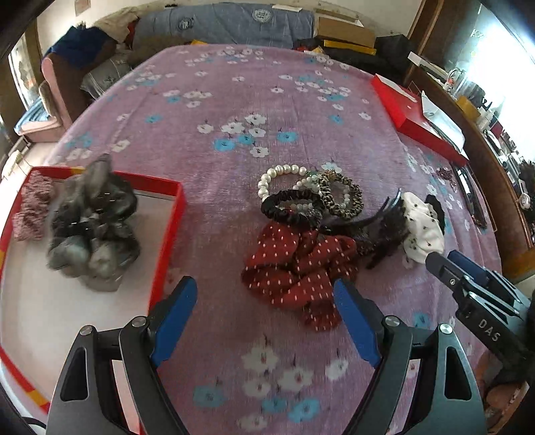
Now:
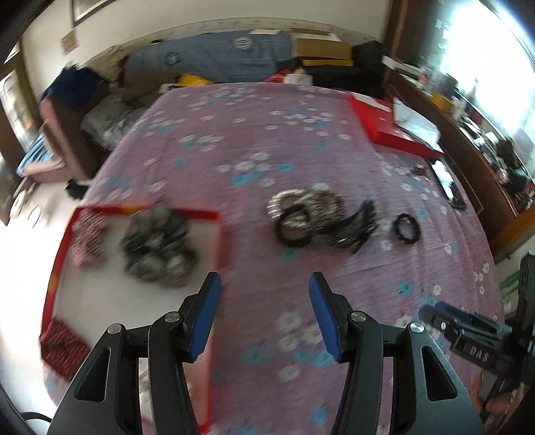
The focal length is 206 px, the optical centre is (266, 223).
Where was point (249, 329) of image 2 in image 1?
[203, 362]
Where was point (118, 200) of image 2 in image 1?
[76, 161]
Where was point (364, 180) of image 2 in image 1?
[386, 170]
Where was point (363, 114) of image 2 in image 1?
[386, 97]
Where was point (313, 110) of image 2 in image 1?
[329, 83]
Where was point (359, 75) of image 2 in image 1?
[381, 65]
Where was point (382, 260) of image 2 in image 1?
[399, 282]
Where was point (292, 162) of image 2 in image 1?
[297, 131]
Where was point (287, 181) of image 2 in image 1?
[287, 155]
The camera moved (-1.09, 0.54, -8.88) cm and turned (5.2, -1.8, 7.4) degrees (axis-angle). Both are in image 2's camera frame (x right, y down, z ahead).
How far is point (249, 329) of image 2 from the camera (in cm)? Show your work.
Match in image 1: (203, 362)
Lens distortion: too large to triangulate
Estimated depth ~ 20.5 cm
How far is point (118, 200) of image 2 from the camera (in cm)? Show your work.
Match in image 1: (76, 161)
Lens distortion: too large to triangulate
Estimated depth ~ 28.7 cm
